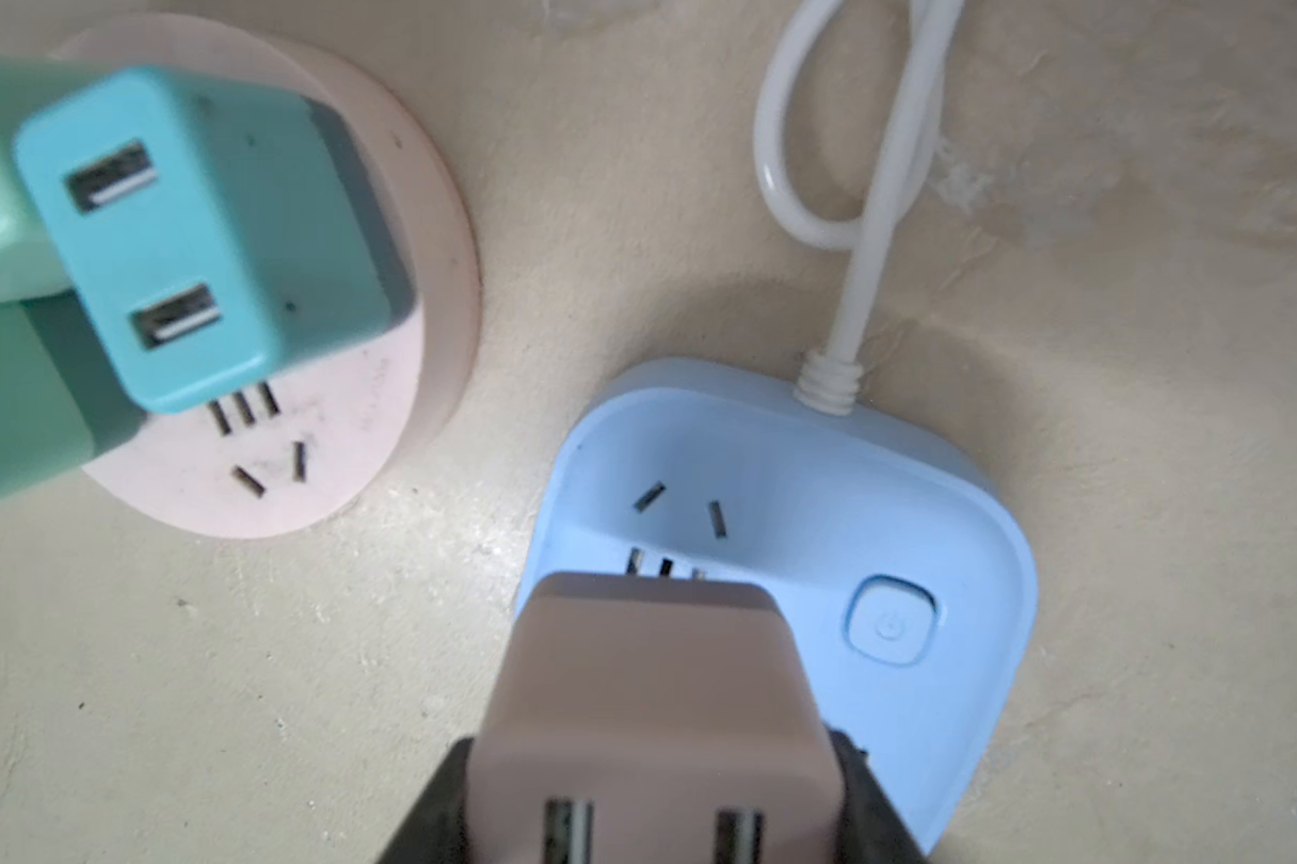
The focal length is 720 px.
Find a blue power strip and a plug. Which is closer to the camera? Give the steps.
Blue power strip: at (704, 477), depth ≈ 13.7 cm
Plug: at (199, 188), depth ≈ 9.2 cm
Compare the depths: 9.2 < 13.7
Closer to the camera: plug
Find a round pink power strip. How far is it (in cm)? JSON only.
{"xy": [242, 468], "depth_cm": 15.5}
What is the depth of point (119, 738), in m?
0.218
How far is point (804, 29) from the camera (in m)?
0.138
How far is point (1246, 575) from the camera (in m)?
0.157
